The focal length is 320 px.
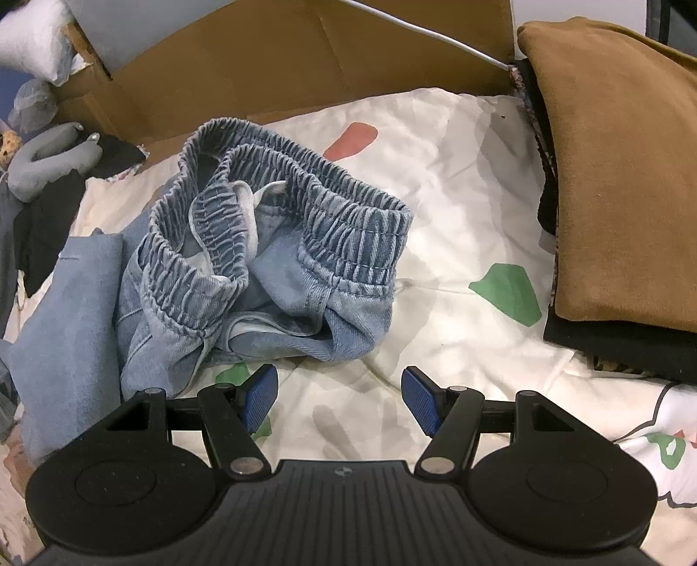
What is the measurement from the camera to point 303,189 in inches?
7.24

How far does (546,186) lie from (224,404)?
229 mm

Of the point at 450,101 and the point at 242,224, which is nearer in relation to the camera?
the point at 242,224

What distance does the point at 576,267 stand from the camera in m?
0.143

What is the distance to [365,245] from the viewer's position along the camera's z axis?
173mm

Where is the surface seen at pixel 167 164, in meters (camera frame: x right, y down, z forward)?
(-0.315, -0.229, 0.465)

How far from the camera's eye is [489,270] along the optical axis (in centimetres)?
21.9

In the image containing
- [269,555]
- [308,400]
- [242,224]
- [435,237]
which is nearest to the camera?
[269,555]

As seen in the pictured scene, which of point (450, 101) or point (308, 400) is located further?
point (450, 101)

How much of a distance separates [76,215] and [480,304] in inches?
26.86

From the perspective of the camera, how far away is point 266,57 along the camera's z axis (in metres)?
0.394

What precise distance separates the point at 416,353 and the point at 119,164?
0.731m

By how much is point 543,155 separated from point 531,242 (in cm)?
7.0

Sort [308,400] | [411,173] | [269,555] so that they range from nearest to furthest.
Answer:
[269,555] < [308,400] < [411,173]

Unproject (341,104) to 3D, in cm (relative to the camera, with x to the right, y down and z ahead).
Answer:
(-1.1, -26.7, 39.7)

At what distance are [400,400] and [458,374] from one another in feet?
0.129

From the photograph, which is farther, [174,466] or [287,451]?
[287,451]

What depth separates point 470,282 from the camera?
21.8 centimetres

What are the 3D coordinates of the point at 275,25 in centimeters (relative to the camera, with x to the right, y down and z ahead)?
(-10.6, -38.9, 33.8)

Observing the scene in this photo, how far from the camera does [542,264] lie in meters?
0.206

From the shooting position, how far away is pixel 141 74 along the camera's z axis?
0.450 m

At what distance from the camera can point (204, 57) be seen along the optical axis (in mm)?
409

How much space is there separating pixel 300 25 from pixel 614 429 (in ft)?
1.790
